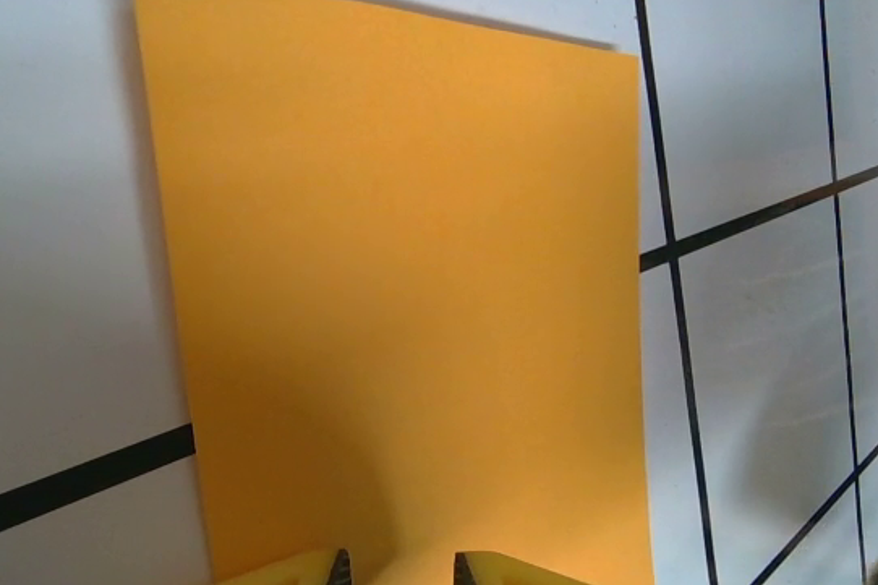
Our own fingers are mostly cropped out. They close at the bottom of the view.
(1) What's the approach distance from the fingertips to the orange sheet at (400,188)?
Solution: approximately 3.2 cm
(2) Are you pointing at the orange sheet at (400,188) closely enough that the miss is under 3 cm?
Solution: no
